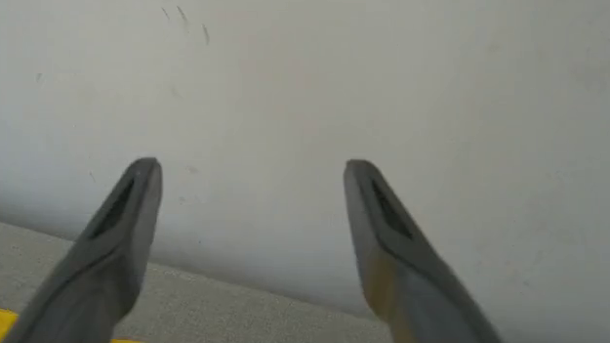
| distance from camera to the spot at (246, 136) (centimeters) | 40.6 |
| depth excess of the spot at (577, 321) over the spot at (483, 66) (centimeters) | 14.7 |
| measured depth of the spot at (271, 203) (centimeters) | 45.7 |
| the spot at (68, 204) z-depth (centimeters) | 54.7 |
| distance from camera to the spot at (162, 325) (centimeters) | 38.5 |
| depth of the spot at (331, 34) (centimeters) | 32.2 |
